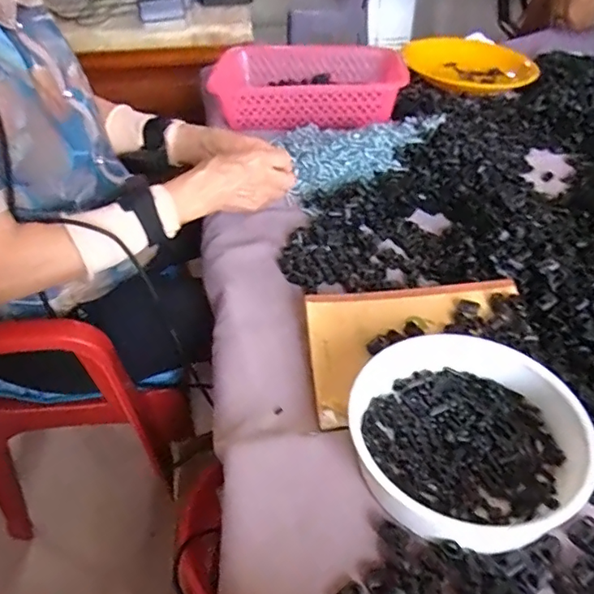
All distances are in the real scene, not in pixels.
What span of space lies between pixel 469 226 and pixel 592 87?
0.462m

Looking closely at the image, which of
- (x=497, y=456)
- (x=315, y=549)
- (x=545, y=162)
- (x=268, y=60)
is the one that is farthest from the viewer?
(x=268, y=60)

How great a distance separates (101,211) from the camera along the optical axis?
0.534 metres

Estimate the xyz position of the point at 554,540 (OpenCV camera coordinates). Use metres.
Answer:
(0.168, 0.159, 0.341)

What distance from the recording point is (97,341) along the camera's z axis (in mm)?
567

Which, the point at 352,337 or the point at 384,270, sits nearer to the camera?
the point at 352,337

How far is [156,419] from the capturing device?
2.303ft

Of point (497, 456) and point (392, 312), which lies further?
point (392, 312)

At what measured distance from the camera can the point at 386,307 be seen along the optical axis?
0.508 m

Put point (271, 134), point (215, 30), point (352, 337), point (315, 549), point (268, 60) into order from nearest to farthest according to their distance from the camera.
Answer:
point (315, 549), point (352, 337), point (271, 134), point (268, 60), point (215, 30)

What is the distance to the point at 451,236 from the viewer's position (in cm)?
60.6

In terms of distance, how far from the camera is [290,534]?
35.1 cm

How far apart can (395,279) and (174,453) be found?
0.352 metres

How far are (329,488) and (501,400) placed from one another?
0.158 meters

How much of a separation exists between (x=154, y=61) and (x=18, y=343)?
46.49 inches

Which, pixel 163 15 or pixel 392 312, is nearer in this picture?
pixel 392 312

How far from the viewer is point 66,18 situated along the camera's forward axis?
1451mm

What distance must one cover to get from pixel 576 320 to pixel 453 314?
108 mm

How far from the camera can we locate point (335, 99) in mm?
780

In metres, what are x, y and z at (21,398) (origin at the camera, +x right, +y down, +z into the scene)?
(-0.366, 0.135, 0.694)

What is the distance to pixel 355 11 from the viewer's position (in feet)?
6.912

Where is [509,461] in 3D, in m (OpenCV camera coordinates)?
(0.155, 0.120, 0.381)

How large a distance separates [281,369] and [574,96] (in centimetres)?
70.5
